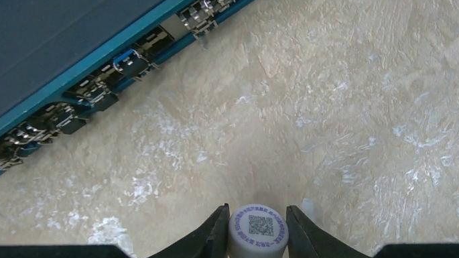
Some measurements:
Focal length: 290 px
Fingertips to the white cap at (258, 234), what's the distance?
Measured from the fingertips, the white cap at (258, 234) is 2.5 centimeters away.
